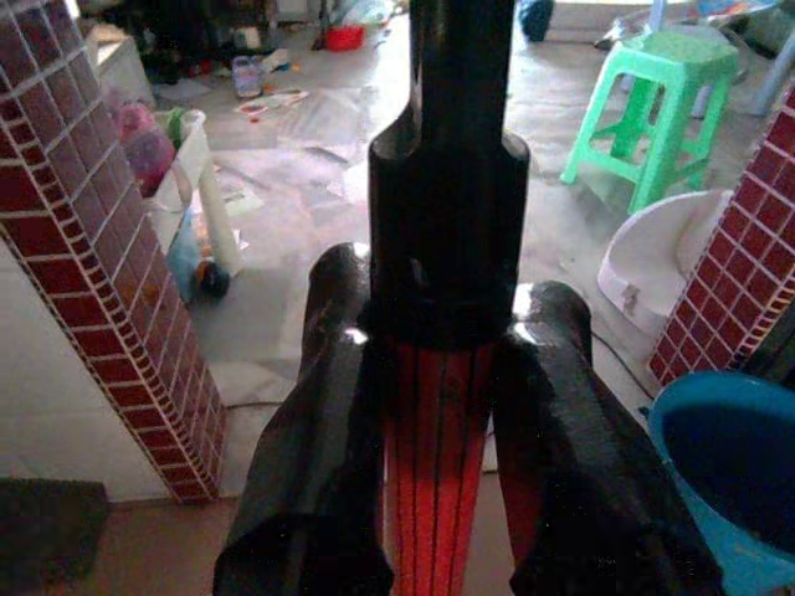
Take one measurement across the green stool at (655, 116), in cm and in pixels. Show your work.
Actual size ≈ 39.1 cm
Opposite edges: (631, 180), (686, 36)
Apparent size = √((686 - 631)² + (180 - 36)²) = 154 px
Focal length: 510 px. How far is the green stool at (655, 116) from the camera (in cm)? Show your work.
Distance from the camera = focal length · actual size / apparent size = 510 · 39.1 / 154 = 129.5 cm
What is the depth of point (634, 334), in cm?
110.5
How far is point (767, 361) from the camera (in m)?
0.805
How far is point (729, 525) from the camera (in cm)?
56.4
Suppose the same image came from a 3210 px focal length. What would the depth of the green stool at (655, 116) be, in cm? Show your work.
Distance from the camera = focal length · actual size / apparent size = 3210 · 39.1 / 154 = 815.0 cm
